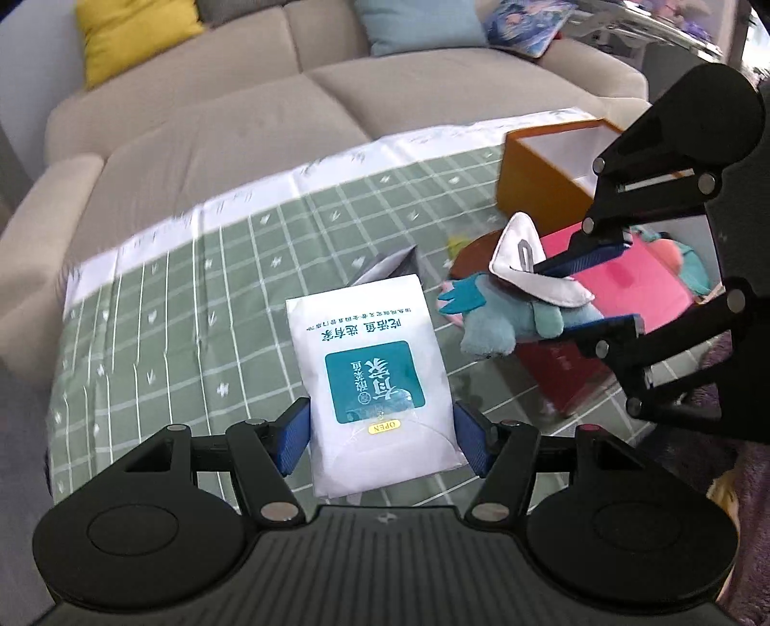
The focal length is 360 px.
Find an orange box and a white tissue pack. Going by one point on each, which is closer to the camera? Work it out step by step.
Orange box: pixel (546, 175), depth ~ 33.5 cm
White tissue pack: pixel (373, 372), depth ~ 14.3 cm
Depths: 14.3 < 33.5
Closer to the camera: white tissue pack
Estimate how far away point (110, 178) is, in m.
0.68
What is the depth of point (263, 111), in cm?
70.8
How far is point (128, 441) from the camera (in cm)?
30.1
